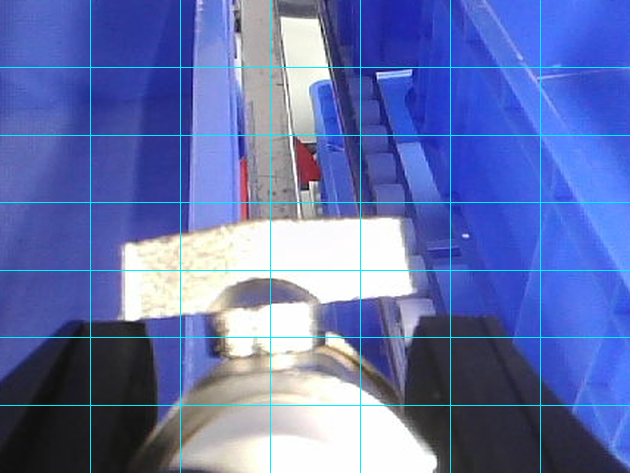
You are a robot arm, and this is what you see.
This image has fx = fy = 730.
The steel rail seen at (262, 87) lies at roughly 606 mm from the camera.
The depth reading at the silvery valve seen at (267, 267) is 111 mm.
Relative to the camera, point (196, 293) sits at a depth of 109 mm.
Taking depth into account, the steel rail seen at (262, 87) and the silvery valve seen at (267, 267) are 514 mm apart.
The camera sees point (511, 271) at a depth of 421 mm.
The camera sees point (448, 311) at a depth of 476 mm.
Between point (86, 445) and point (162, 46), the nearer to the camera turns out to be point (86, 445).
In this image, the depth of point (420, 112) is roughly 576 mm.
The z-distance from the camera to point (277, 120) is 569 mm.
